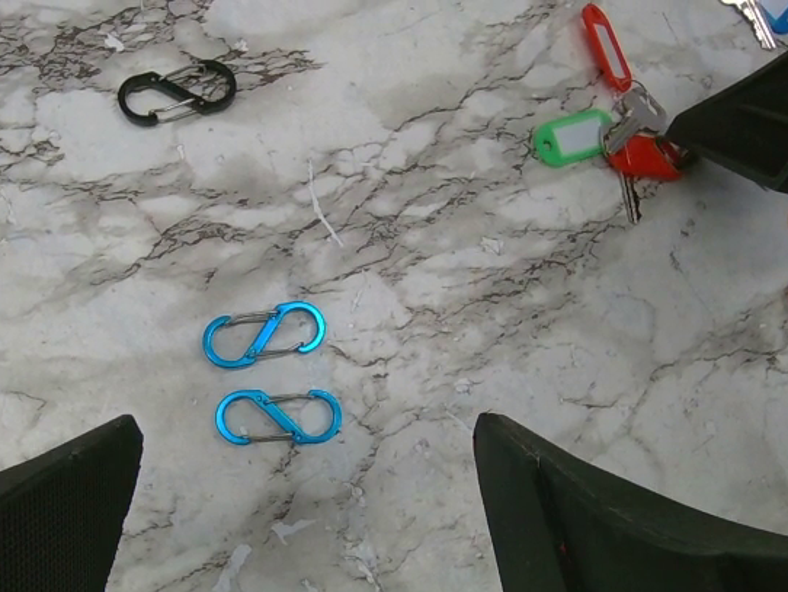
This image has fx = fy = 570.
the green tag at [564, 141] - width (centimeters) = 2.4
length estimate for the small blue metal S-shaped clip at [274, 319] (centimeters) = 5.1
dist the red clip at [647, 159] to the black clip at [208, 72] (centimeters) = 21.8
